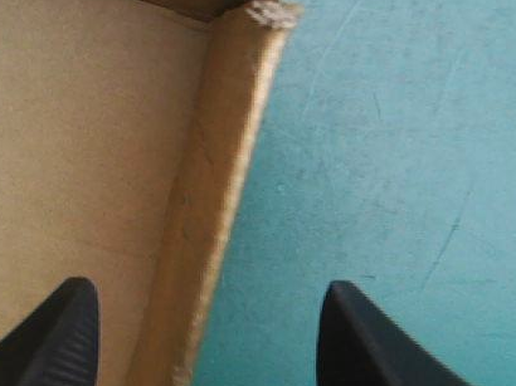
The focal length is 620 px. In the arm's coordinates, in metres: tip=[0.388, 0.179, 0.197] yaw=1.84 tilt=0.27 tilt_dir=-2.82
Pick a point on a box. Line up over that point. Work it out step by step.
Box: pixel (37, 64)
Spot straight below the gripper: (209, 316)
Offset right in the picture ≈ -0.063 m
Offset up in the picture ≈ 0.057 m
Picture right, in the arm's axes = (cos(yaw), sin(yaw)) = (cos(1.84), sin(1.84)) = (-0.266, 0.964)
Picture up, in the arm's axes = (-sin(yaw), cos(yaw)) = (-0.964, -0.266)
Move = offset right × picture right + offset up × picture up = -0.063 × (-0.266, 0.964) + 0.057 × (-0.964, -0.266) = (-0.038, -0.076) m
New position = tip + move = (0.388, 0.179) + (-0.038, -0.076) = (0.350, 0.103) m
Length of the move = √((-0.038)² + (-0.076)²) = 0.085 m
Lined up to begin with (within 0.02 m)? 0.085 ≥ 0.02, so no
